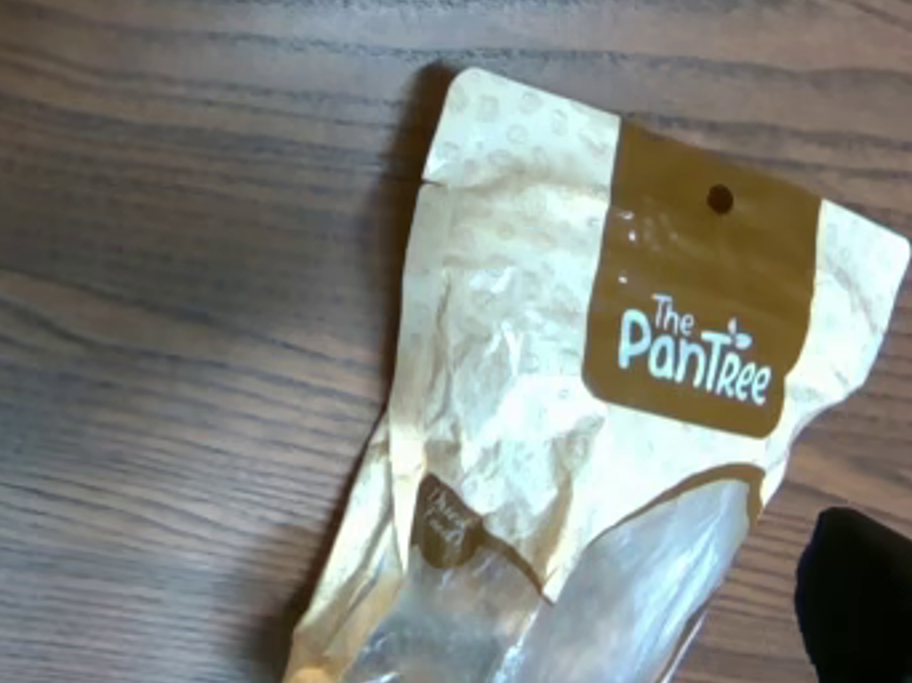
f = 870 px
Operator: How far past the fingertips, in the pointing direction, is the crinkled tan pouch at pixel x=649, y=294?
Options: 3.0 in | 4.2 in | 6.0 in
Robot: 4.2 in
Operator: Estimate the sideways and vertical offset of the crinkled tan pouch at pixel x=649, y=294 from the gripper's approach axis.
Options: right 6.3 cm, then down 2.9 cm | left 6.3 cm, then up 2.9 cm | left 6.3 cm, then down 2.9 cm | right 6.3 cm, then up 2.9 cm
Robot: right 6.3 cm, then down 2.9 cm
